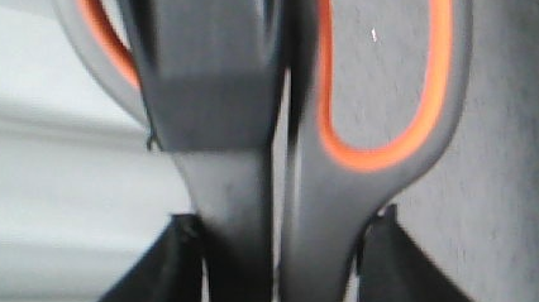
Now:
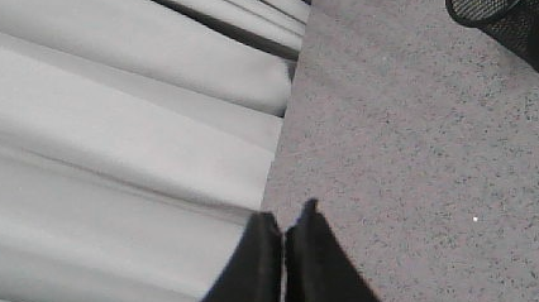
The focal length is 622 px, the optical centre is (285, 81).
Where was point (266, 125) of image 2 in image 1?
hidden
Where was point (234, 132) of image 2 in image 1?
hidden
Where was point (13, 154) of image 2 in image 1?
out of view
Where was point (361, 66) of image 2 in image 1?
out of view
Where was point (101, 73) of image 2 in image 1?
out of view
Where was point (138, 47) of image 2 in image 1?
out of view
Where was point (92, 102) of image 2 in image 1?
out of view
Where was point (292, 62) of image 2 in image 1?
out of view
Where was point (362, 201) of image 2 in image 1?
hidden
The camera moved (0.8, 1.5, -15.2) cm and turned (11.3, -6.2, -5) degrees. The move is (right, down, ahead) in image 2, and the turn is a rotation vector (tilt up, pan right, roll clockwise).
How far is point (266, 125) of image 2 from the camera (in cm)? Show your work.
Match in image 1: hidden, so can't triangulate
Depth ≈ 80.1 cm
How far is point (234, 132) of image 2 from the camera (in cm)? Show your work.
Match in image 1: hidden, so can't triangulate
Depth ≈ 76.3 cm
